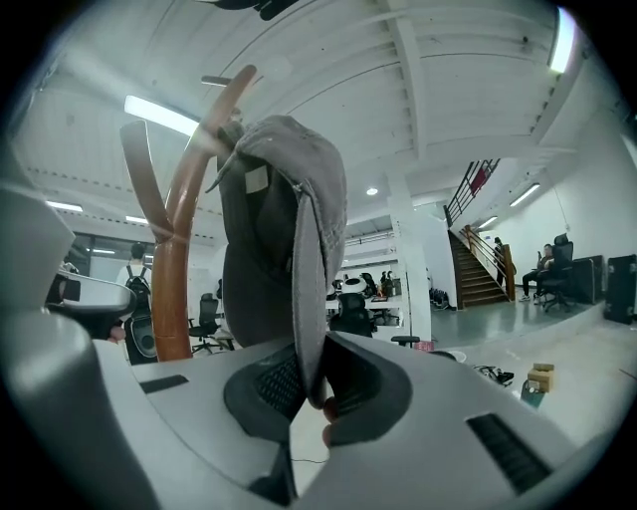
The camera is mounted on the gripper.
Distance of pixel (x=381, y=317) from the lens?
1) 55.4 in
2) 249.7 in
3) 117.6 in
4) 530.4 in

3) 117.6 in

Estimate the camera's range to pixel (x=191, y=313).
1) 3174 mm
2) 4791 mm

1) 3174 mm

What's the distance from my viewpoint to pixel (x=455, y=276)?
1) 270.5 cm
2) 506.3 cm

1) 270.5 cm

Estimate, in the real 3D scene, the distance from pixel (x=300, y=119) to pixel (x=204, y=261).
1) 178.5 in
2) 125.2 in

1) 178.5 in

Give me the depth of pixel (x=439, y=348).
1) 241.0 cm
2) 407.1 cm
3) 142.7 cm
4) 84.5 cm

3) 142.7 cm

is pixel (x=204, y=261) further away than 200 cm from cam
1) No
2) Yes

2) Yes

